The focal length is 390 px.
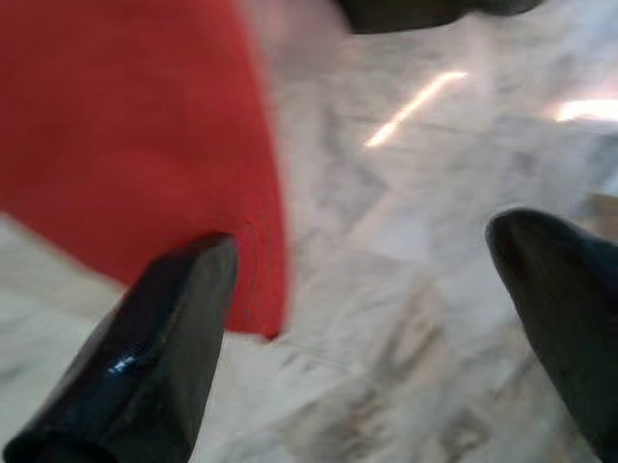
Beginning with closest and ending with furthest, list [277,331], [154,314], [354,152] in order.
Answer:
[154,314]
[277,331]
[354,152]

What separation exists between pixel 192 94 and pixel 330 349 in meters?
0.977

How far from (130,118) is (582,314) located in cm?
10.4

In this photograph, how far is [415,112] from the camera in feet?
2.963

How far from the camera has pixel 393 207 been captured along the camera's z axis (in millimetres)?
951

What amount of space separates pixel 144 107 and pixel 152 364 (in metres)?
0.063

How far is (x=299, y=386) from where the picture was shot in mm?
993

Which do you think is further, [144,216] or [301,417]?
[301,417]

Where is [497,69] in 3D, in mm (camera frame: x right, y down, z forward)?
(475, -395, 958)

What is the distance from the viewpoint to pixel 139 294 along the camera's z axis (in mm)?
64

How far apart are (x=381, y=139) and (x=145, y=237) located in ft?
2.791

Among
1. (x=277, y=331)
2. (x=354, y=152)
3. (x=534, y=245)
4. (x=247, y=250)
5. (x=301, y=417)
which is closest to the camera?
(x=534, y=245)

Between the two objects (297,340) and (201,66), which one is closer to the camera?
(201,66)

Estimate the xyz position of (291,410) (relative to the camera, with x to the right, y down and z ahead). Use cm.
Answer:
(-4.8, 48.5, 100.5)

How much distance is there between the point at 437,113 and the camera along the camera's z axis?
3.039 ft

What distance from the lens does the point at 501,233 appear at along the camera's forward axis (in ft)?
0.309

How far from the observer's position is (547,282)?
0.260 feet

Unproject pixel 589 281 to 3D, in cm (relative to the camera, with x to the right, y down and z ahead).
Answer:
(4.9, 1.0, 6.6)

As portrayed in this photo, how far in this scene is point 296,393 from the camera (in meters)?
0.995

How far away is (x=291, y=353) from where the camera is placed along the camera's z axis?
94.5cm

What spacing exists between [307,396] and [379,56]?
86.5 centimetres

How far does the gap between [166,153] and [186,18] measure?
0.104 feet

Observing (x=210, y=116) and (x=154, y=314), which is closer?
(x=154, y=314)
